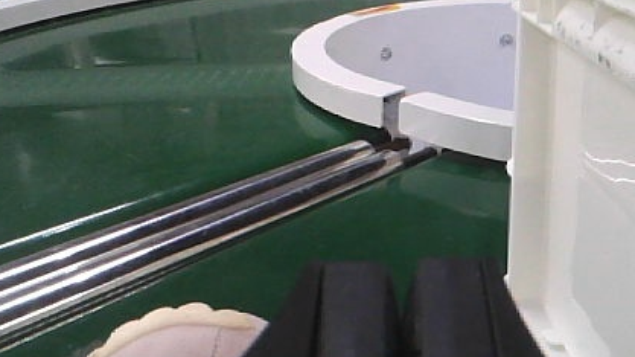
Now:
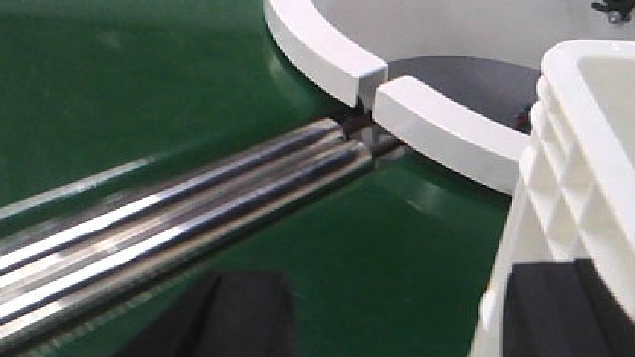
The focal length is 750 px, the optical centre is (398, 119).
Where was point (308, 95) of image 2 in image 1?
[338, 129]
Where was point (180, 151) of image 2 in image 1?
[229, 168]
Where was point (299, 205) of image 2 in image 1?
[339, 193]
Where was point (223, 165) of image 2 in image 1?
[268, 172]
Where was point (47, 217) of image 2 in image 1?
[117, 213]
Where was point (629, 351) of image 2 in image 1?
on the gripper
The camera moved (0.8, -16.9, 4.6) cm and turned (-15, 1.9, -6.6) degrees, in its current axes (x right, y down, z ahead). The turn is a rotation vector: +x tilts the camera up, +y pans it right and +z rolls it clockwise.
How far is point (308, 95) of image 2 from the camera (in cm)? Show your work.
Same point in image 1: (338, 129)
Lens distortion: small
Without the rotation = (338, 129) rotated by (15, -1.9, 6.6) degrees = (321, -80)
Disparity in y = -80 - 95 = -175 px
Pixels from centre = -80 - 119 = -199 px
Depth = (focal length * move down - pixels from centre * move ahead) / disparity = (750 * (-16.9) - (-199) * 4.6) / (-175) = (-12675 - (-915.4)) / (-175) = -11759.6 / (-175) = 67.2 cm
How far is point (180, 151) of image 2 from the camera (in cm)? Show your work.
Same point in image 1: (229, 168)
Lens distortion: small
Without the rotation = (229, 168) rotated by (15, -1.9, 6.6) degrees = (206, -52)
Disparity in y = -52 - 151 = -203 px
Pixels from centre = -52 - 119 = -171 px
Depth = (focal length * move down - pixels from centre * move ahead) / disparity = (750 * (-16.9) - (-171) * 4.6) / (-203) = (-12675 - (-786.6)) / (-203) = -11888.4 / (-203) = 58.6 cm
